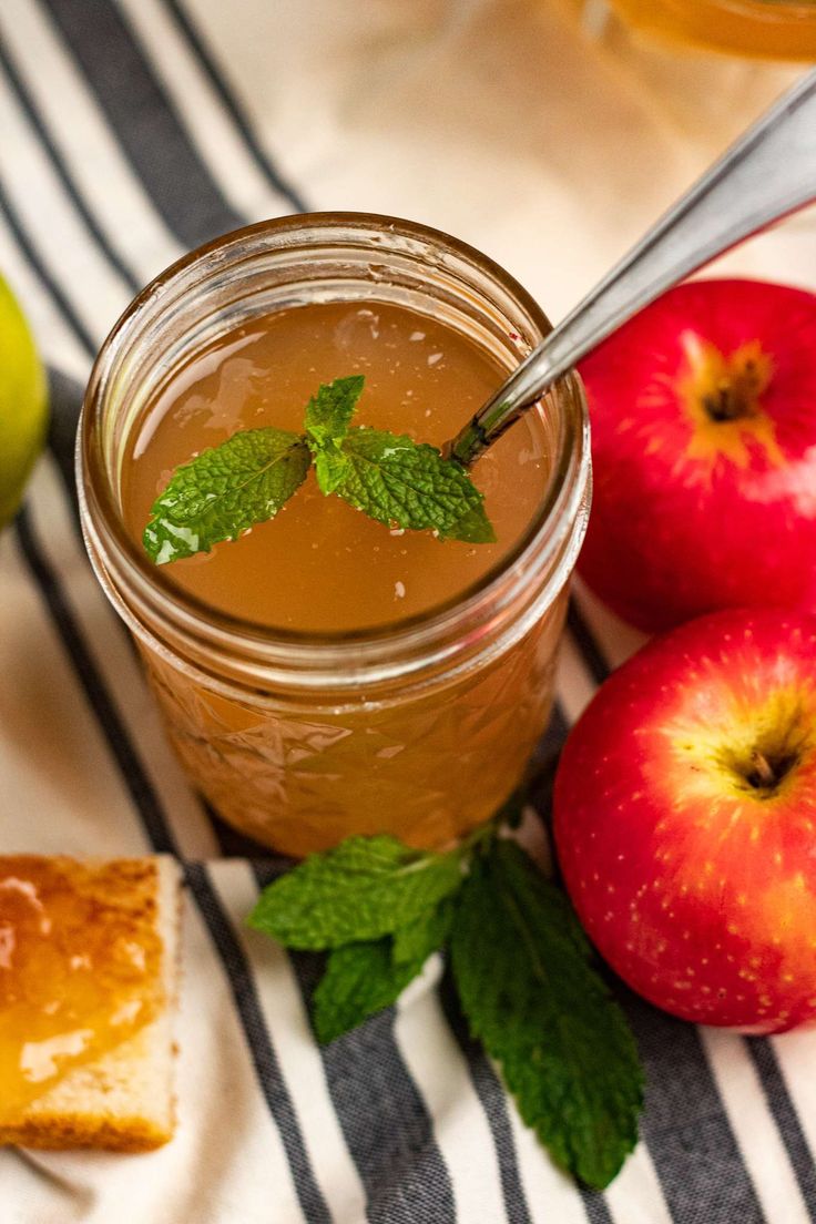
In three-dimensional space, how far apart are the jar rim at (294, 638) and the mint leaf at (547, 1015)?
92 millimeters

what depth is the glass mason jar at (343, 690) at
292 millimeters

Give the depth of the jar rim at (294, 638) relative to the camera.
278 millimeters

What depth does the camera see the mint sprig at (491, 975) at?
341 millimeters

